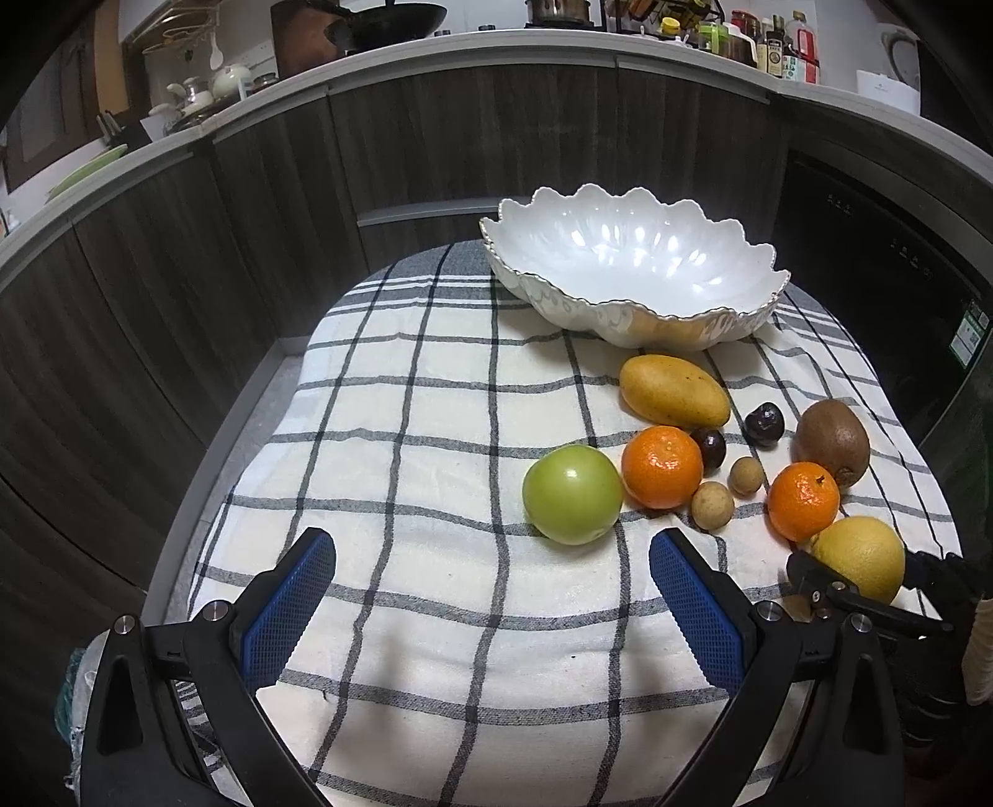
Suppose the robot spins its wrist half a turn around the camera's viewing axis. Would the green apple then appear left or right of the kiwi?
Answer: right
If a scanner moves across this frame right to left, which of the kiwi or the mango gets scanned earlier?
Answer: the kiwi
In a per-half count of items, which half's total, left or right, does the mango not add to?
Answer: left
